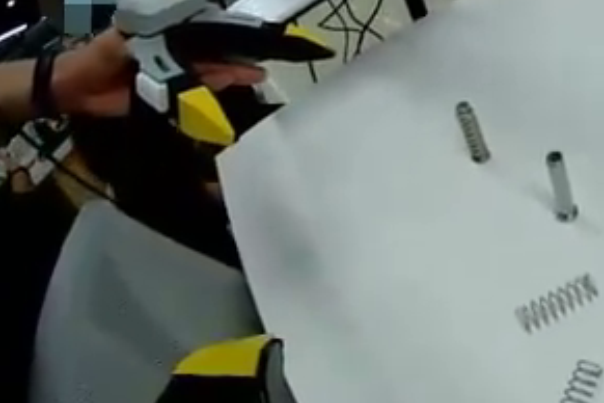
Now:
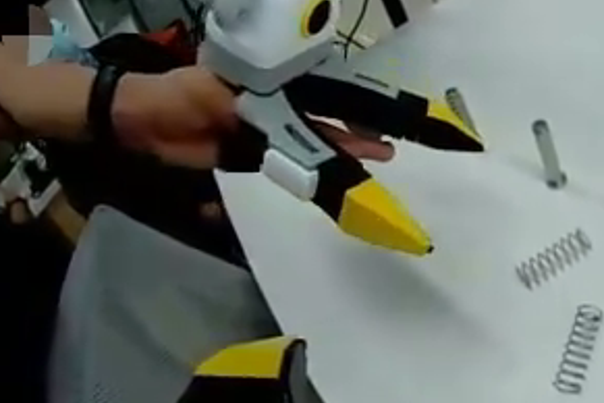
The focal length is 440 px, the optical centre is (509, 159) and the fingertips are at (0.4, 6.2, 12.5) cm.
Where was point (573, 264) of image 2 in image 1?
[577, 310]
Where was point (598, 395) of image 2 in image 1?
out of view
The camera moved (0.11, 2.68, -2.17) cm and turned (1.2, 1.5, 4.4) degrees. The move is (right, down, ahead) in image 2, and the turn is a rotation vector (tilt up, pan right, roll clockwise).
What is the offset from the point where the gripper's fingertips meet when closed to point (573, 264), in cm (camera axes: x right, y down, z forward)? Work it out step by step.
In image 1: (577, 310)
Lens distortion: too large to triangulate
Depth by eye ≈ 28.5 cm
Right of the camera ≈ 4.3 cm
Down from the camera ≈ 7.0 cm
From the fingertips = (right, down, depth) − fingertips = (4.3, 7.0, 28.5) − (0.4, 6.2, 12.5) = (3.9, 0.8, 16.0) cm
Between the fingers? no
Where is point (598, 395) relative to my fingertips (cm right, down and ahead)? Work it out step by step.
In image 1: out of view, so can't triangulate
Depth by eye ≈ 21.4 cm
Right of the camera ≈ 4.9 cm
Down from the camera ≈ 13.0 cm
From the fingertips = (right, down, depth) − fingertips = (4.9, 13.0, 21.4) − (0.4, 6.2, 12.5) = (4.5, 6.8, 8.9) cm
Between the fingers? no
